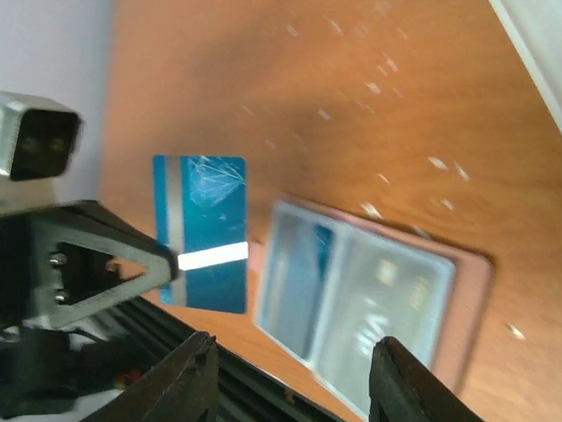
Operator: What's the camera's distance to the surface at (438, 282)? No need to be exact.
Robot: 0.18 m
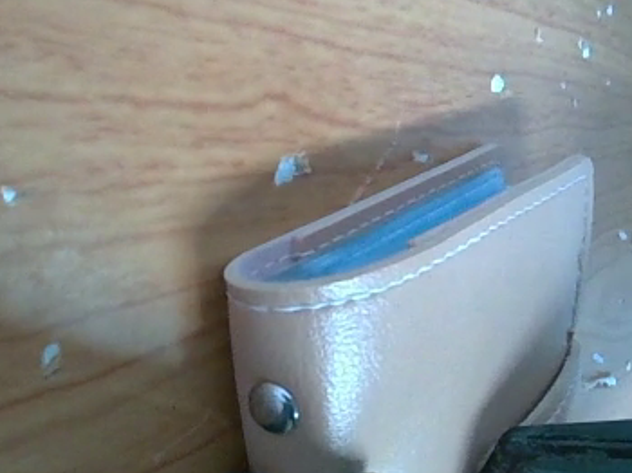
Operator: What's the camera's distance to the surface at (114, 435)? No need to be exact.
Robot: 0.08 m
